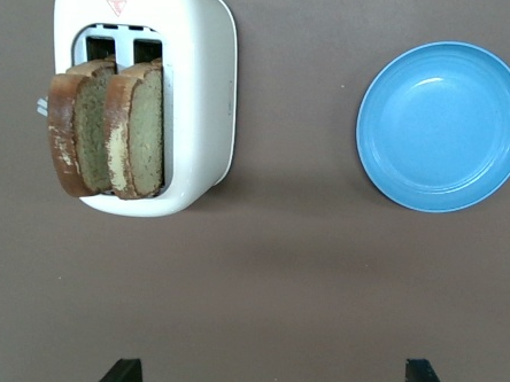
Q1. Work out how much the end effector should move sideways and vertically to point at the blue plate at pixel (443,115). Report lengths in millimeters.
A1. 177mm to the right, 131mm up.

Q2. For alignment with the slice at pixel (132,115), is a rightward move of the end effector required? Reply YES or NO.
A2. NO.

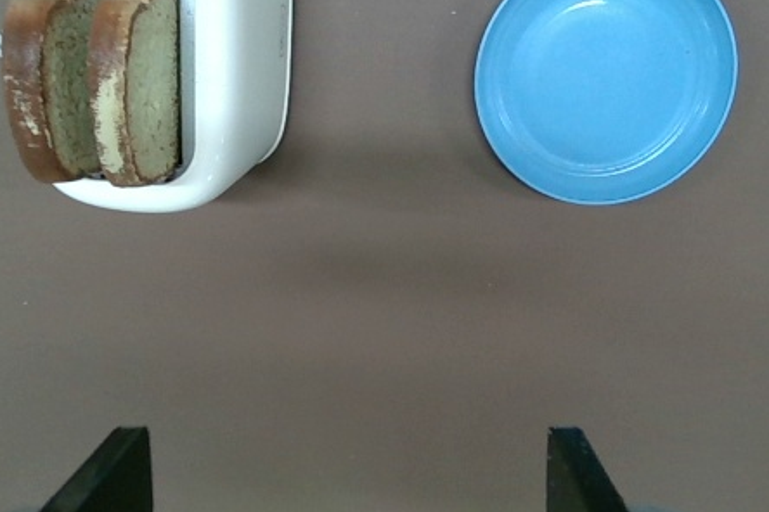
Q3. Work out how much the end effector should move sideways and vertically to point at the blue plate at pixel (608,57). Report lengths in millimeters.
A3. 178mm to the right, 132mm up.

Q4. For alignment with the slice at pixel (47,25), is a rightward move of the end effector required? Reply YES or NO.
A4. NO.

